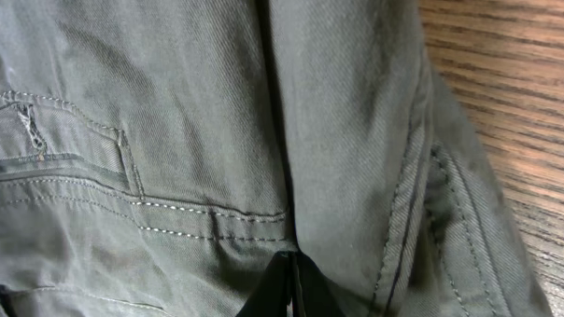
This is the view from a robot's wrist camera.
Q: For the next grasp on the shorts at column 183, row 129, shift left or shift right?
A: Left
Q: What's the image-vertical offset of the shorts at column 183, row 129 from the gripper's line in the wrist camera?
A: Up by 3.7 centimetres
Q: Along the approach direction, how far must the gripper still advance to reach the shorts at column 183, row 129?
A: 2.5 centimetres
